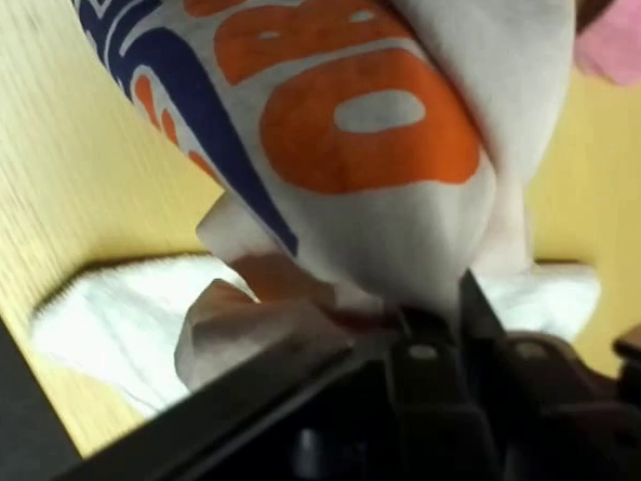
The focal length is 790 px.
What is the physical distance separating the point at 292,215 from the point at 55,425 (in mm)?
1427

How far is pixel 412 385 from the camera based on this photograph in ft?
0.386

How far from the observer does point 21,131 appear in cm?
45.5

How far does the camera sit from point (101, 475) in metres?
0.094

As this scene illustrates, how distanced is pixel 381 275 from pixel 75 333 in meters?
0.396

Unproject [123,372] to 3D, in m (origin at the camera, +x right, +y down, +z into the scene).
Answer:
(-0.131, 0.088, 0.523)

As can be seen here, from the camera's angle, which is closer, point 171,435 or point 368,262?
point 171,435

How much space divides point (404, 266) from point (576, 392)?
0.044 meters

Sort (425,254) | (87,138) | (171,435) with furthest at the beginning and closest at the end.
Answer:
1. (87,138)
2. (425,254)
3. (171,435)

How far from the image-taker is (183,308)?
1.680ft

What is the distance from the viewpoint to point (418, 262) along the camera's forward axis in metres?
0.150

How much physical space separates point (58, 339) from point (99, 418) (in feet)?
0.228

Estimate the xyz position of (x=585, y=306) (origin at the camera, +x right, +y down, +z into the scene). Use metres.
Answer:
(0.180, 0.045, 0.546)

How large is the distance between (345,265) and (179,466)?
0.065 metres

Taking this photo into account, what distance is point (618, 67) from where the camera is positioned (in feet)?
1.510

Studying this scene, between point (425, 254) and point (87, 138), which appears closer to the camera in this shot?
point (425, 254)

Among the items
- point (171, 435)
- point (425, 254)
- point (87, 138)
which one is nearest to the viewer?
point (171, 435)

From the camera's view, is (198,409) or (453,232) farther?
(453,232)

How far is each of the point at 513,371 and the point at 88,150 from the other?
38.8 cm

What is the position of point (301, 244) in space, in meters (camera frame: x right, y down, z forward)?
(-0.004, 0.001, 0.159)

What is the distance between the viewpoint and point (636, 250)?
0.548m

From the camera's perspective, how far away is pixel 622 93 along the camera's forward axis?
1.627 ft

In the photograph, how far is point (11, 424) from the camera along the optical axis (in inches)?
56.70
